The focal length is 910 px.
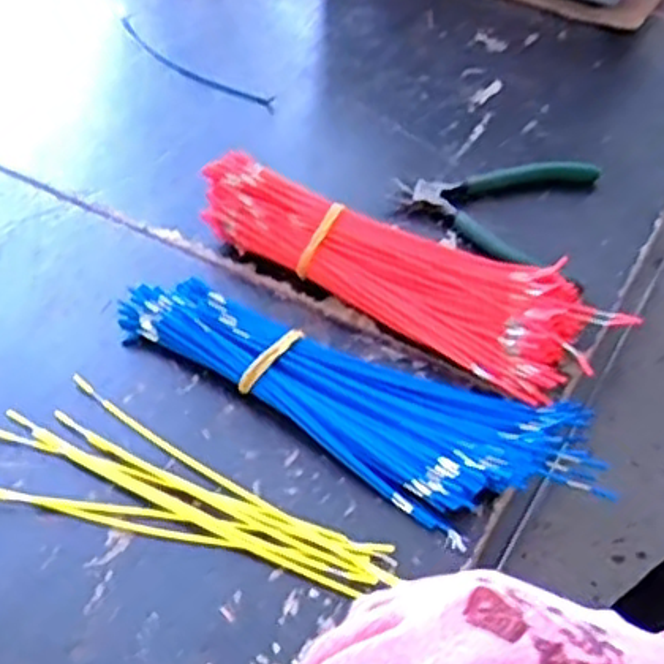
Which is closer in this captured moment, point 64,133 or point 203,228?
point 203,228

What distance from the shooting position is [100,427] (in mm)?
501

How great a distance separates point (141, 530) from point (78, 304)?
0.175m

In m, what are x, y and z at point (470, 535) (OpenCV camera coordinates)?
(0.071, 0.106, 0.465)

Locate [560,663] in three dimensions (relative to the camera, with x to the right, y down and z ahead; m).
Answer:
(0.051, 0.075, 0.200)

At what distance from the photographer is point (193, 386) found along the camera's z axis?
0.531 metres

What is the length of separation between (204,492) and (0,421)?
0.415 feet

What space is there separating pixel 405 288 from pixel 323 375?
8.2cm

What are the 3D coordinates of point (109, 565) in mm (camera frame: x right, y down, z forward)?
(-112, 118, 445)

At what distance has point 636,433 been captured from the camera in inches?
47.71

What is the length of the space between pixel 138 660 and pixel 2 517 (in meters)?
0.112

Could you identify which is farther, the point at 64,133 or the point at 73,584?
the point at 64,133

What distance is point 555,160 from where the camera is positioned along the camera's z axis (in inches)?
26.82

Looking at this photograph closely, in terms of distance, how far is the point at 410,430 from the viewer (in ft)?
1.610

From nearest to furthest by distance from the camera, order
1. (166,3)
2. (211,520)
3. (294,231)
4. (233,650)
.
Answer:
(233,650) < (211,520) < (294,231) < (166,3)

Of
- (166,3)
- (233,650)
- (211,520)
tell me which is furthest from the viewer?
(166,3)

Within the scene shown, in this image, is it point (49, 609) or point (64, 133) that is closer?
point (49, 609)

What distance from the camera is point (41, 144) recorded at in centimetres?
69.1

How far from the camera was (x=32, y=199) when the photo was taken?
632mm

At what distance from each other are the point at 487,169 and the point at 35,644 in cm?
44.9

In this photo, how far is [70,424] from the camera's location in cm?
50.1

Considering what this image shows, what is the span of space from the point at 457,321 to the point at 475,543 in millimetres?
141

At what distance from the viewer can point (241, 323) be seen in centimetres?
53.4
